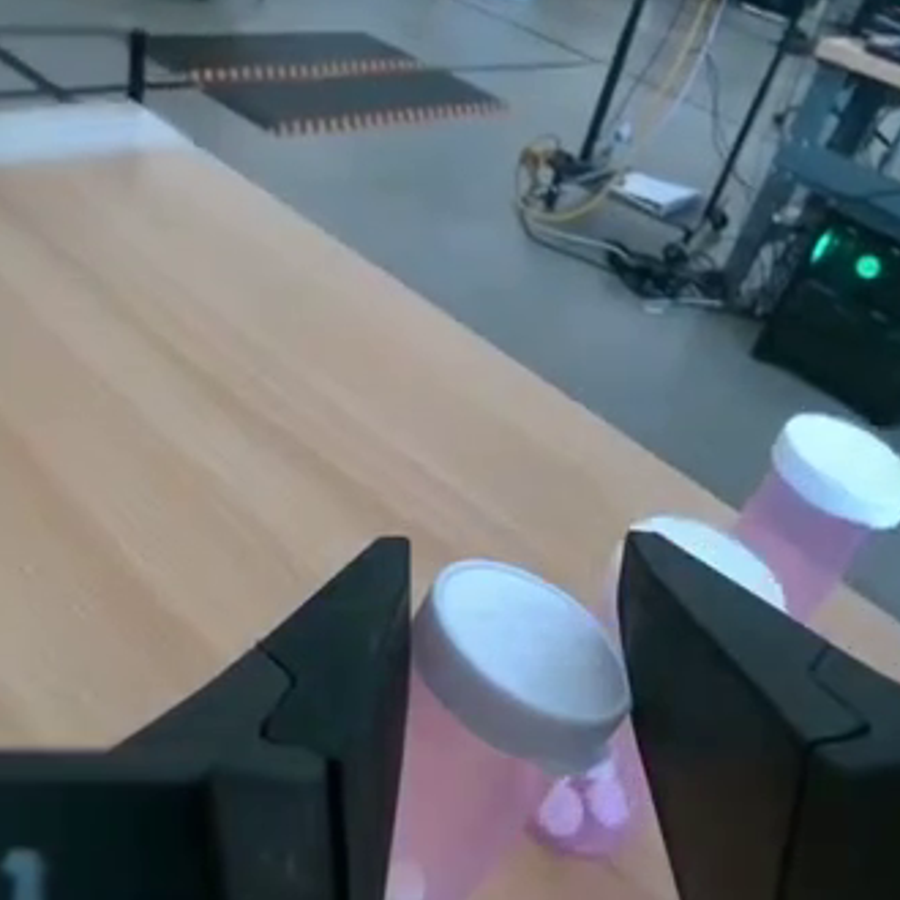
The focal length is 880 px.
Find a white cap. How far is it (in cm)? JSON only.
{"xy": [516, 664], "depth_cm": 9.6}
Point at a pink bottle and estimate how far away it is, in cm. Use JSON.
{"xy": [833, 497], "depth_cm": 16.7}
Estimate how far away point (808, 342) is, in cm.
255.9
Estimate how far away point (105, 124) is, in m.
0.387
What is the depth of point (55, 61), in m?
3.314
